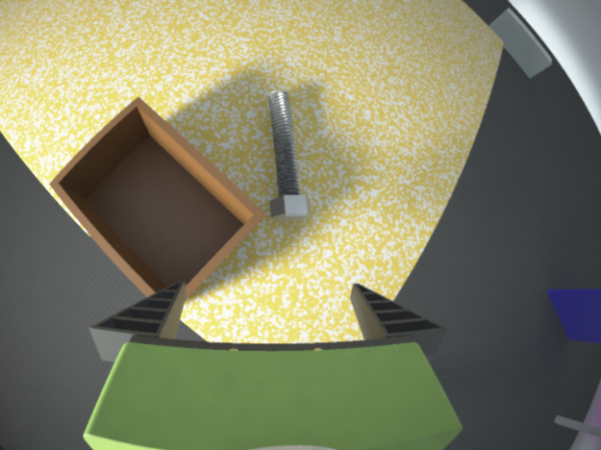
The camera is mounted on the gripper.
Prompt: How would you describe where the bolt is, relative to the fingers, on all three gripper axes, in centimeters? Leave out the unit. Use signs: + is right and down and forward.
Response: [+1.8, -5.4, +10.8]

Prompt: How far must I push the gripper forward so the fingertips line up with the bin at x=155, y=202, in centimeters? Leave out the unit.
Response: 9.6

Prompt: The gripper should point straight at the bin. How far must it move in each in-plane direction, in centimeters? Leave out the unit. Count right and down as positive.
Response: [-9.6, -2.4]

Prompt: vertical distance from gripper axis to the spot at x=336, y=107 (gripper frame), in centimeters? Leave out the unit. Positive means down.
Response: -10.5

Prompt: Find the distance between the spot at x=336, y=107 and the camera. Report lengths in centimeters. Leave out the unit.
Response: 28.9

